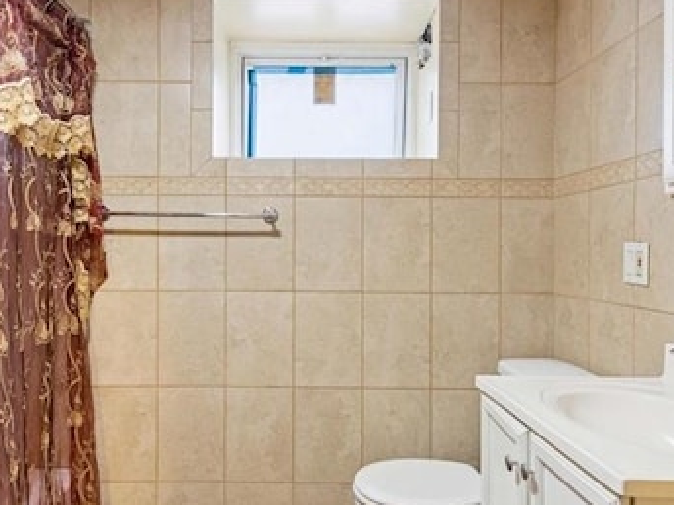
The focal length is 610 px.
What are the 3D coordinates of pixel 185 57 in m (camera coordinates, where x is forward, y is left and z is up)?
(2.19, 0.56, 0.72)

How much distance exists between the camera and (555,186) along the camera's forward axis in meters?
2.27

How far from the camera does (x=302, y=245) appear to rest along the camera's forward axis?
223cm

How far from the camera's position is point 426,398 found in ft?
7.41

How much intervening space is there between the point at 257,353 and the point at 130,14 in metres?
1.33

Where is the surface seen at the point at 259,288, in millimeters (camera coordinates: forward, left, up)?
(2224, 289, -132)

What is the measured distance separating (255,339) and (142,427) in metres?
0.53

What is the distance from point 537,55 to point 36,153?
1.76 metres

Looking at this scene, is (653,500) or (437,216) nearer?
(653,500)

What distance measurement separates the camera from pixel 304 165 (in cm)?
222

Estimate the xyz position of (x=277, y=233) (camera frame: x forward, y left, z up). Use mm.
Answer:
(2227, 224, 69)

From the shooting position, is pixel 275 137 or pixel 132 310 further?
pixel 275 137

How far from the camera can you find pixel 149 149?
220cm

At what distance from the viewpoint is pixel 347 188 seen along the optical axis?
7.33ft

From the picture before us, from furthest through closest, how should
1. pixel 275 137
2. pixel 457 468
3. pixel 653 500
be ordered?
pixel 275 137 → pixel 457 468 → pixel 653 500

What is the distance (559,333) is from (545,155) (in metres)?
0.64

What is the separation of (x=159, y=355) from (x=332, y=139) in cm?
115

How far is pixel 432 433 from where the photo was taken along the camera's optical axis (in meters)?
2.26

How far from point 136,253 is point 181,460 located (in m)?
0.78

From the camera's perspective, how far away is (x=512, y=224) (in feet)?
7.47

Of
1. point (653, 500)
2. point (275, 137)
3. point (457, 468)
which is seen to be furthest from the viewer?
point (275, 137)

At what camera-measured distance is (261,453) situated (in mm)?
2233

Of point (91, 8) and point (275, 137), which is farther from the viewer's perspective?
point (275, 137)
